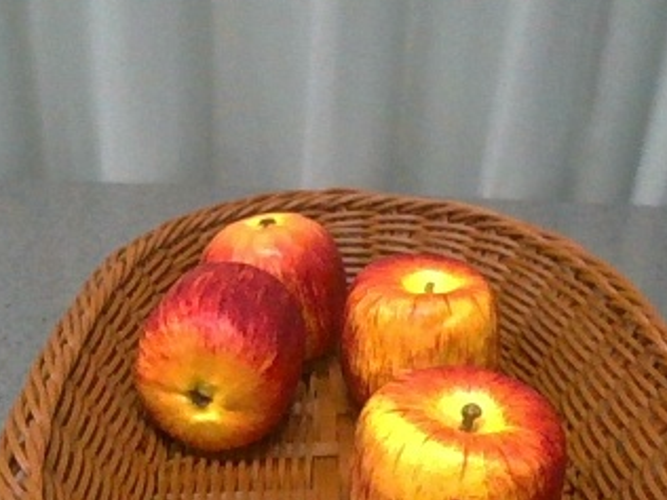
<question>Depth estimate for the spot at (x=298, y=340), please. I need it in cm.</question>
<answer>Approximately 33.9 cm.</answer>
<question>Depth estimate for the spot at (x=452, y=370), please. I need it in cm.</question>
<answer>Approximately 28.4 cm.</answer>
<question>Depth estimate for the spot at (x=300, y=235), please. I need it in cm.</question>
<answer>Approximately 38.4 cm.</answer>
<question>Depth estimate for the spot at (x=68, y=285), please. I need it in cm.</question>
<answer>Approximately 50.0 cm.</answer>
